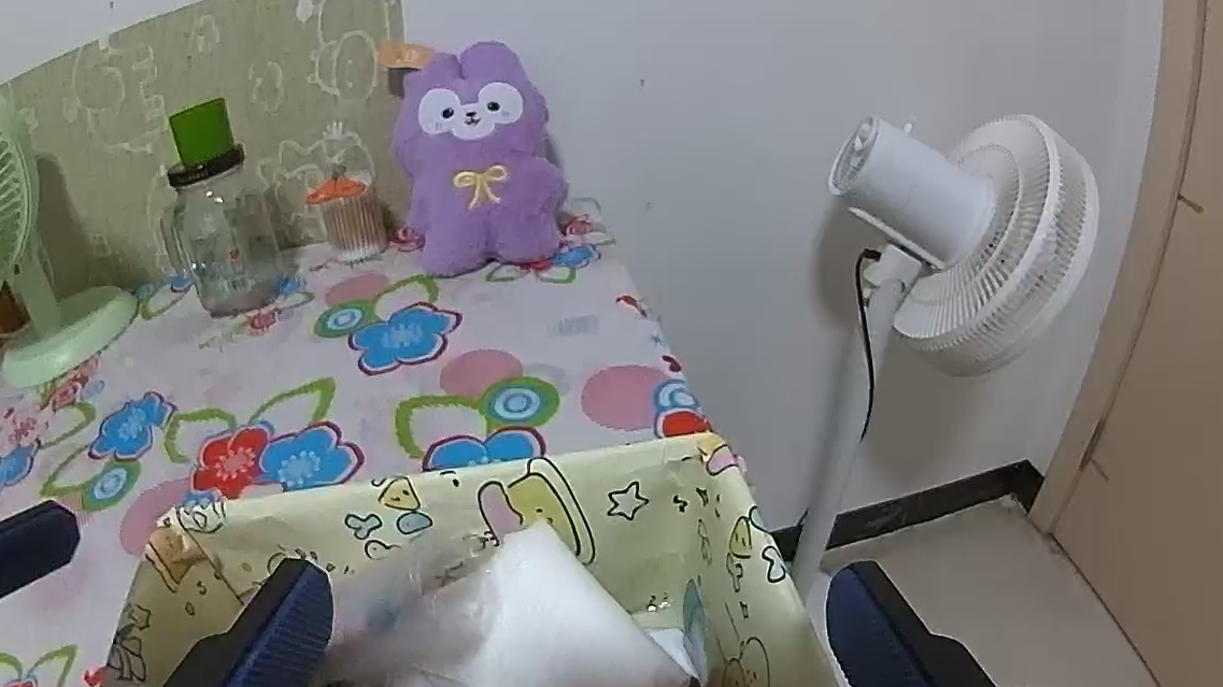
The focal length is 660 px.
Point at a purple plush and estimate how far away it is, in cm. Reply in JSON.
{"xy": [472, 123], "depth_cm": 52.0}
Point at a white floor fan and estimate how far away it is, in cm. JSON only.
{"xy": [992, 224], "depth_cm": 52.5}
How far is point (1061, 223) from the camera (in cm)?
45.3
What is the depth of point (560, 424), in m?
0.374
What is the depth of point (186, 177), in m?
0.457
